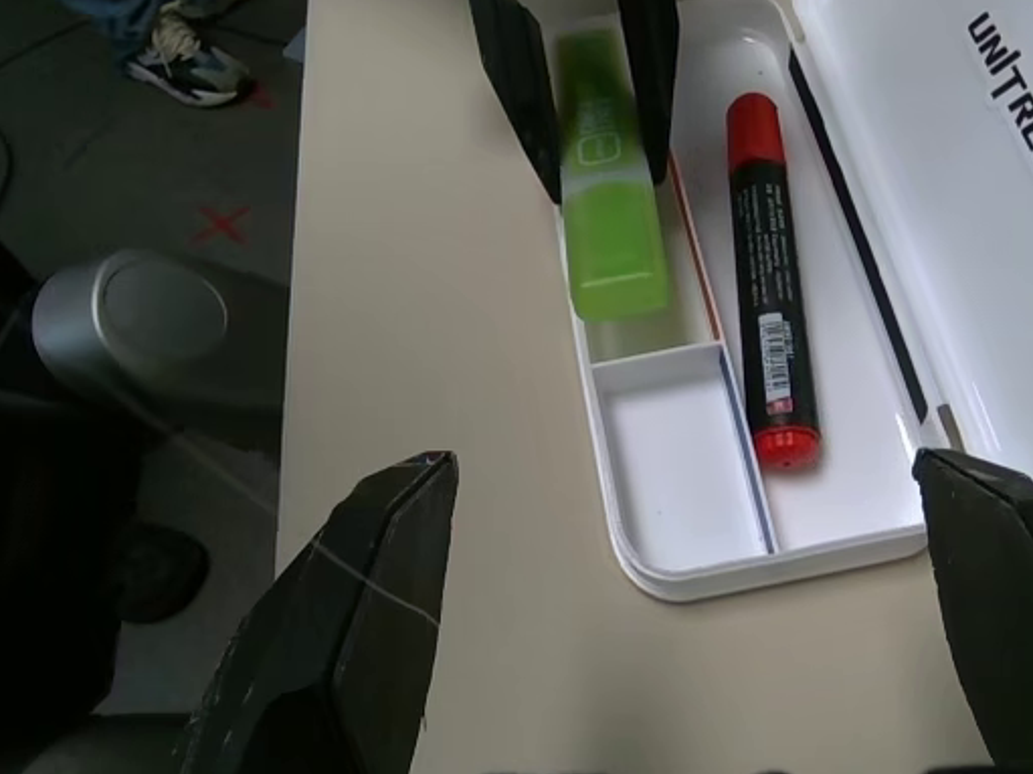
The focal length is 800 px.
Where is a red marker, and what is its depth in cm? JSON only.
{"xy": [773, 328], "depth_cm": 21.2}
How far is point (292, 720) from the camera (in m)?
0.077
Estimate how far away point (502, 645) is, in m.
0.195
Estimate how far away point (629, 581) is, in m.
0.201
